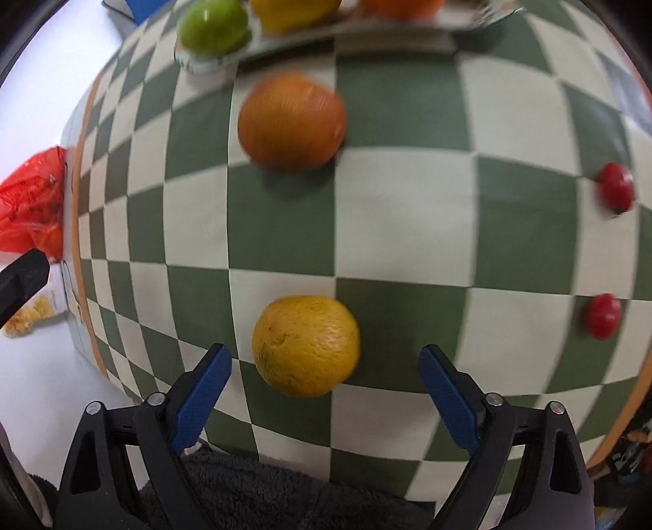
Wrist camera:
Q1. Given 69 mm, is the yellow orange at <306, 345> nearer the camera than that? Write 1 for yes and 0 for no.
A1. 0

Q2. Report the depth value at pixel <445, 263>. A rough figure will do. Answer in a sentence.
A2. Pixel <445, 263> sits about 130 mm away.

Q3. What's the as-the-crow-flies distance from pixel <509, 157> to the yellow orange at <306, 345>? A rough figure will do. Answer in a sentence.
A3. My estimate is 153 mm.

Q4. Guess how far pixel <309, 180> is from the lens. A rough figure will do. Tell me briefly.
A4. Around 145 mm.

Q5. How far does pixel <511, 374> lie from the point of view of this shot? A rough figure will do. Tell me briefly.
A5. 126 mm, roughly.

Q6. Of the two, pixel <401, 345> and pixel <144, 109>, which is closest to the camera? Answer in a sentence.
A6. Pixel <401, 345> is nearer the lens.

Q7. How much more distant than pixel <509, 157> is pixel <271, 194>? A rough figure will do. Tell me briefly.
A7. Something like 51 mm.

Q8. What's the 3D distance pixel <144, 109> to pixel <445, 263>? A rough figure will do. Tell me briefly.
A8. About 335 mm.

